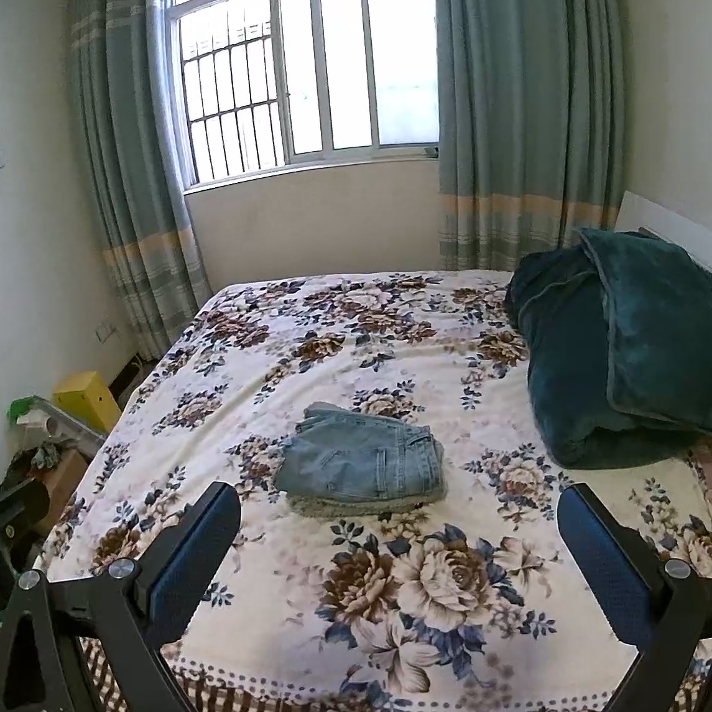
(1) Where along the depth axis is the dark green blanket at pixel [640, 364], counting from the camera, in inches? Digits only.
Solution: 25.4
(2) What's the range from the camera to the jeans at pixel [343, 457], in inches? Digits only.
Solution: 28.9
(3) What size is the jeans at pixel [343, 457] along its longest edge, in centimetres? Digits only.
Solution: 29.6
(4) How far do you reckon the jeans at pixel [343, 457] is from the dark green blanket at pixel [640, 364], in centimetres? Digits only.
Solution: 62.1
